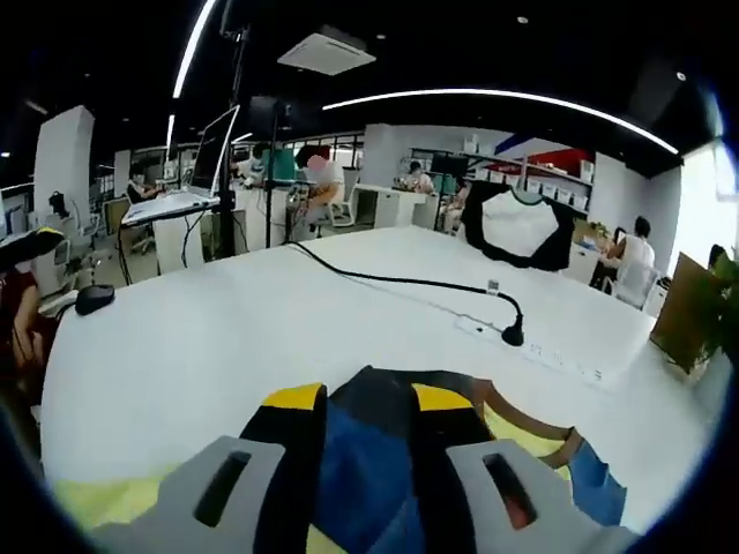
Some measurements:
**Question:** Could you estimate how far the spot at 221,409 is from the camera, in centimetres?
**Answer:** It's about 16.5 cm away.

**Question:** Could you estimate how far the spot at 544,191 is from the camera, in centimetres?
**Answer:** It's about 344.3 cm away.

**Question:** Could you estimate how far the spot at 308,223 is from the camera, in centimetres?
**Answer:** It's about 221.2 cm away.

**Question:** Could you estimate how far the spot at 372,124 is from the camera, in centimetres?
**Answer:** It's about 568.4 cm away.

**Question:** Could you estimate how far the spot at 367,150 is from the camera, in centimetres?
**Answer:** It's about 610.8 cm away.

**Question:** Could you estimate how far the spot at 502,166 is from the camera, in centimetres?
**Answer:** It's about 402.2 cm away.

